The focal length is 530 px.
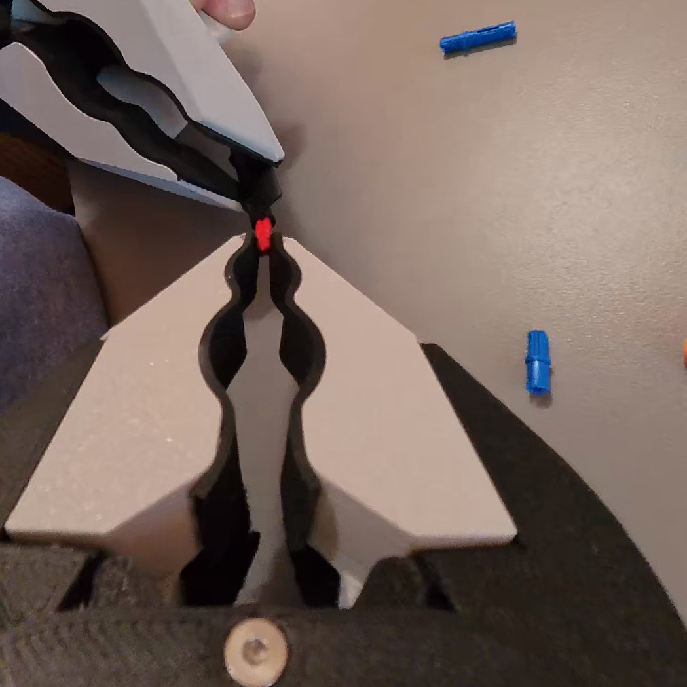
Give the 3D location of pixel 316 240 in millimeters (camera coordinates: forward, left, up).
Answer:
(188, 11, 38)

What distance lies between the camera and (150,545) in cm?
6.6

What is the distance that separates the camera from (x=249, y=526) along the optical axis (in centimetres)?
16.5

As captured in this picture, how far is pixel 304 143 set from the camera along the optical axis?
0.673 feet

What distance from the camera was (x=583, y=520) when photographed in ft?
0.242

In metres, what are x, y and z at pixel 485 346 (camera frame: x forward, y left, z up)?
(0.152, -0.037, 0.000)

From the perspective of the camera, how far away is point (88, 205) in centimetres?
26.2

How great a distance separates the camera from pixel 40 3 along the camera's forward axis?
0.136m

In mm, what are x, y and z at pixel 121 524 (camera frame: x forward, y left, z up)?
(63, 28, -22)

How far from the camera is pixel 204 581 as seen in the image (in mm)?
164

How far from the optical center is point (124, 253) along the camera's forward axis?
235 mm

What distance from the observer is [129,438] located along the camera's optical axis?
7.3 cm
